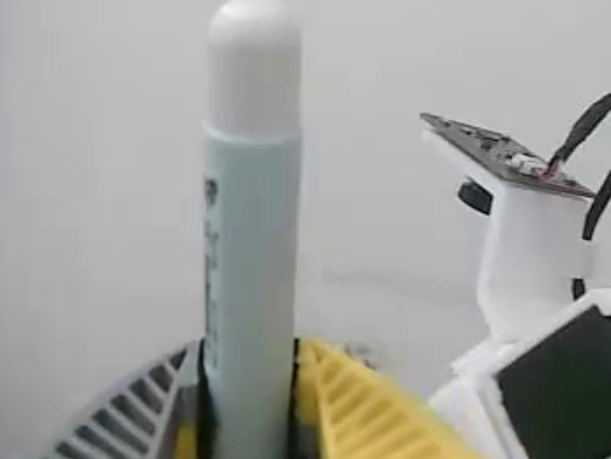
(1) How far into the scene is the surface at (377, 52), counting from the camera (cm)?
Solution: 80.7 cm
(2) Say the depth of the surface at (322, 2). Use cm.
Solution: 84.2 cm
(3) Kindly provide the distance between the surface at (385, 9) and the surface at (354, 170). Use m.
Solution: 0.167 m
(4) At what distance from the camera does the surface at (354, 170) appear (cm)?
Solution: 83.0 cm
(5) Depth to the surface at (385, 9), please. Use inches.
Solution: 31.5 in
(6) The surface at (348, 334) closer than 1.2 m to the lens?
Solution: yep
